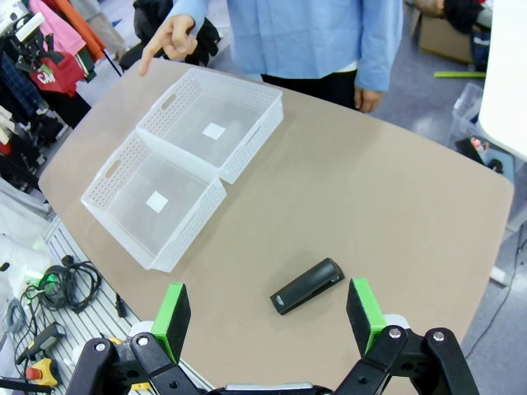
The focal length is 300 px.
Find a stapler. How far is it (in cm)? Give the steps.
Location: (307, 285)
Endpoints: (274, 305), (339, 266)
Size in the image = √((339 - 274)² + (305 - 266)²) = 76 px
Real size ≈ 11.5 cm
Distance from the camera = focal length · real size / size in the image = 300 · 11.5 / 76 = 45.4 cm
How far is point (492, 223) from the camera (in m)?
0.43
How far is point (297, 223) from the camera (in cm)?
52.6
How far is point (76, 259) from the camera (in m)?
0.80
